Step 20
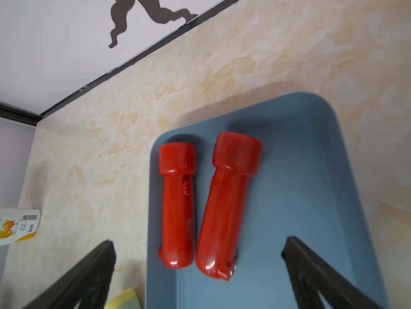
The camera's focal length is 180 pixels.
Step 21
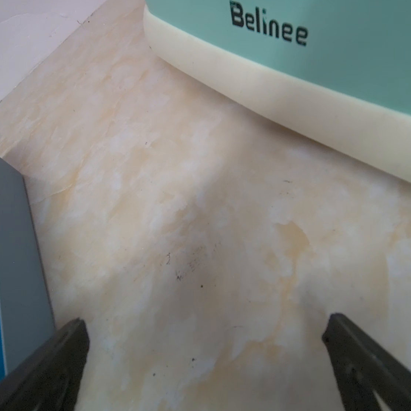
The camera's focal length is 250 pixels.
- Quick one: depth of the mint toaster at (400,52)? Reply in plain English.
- The camera is separated from the mint toaster at (400,52) by 88 millimetres.
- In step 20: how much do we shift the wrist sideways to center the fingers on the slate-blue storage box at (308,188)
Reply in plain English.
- With respect to the gripper tips, the lateral displacement of the slate-blue storage box at (308,188) is 97 millimetres to the right.
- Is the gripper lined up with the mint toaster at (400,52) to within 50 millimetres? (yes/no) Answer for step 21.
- No
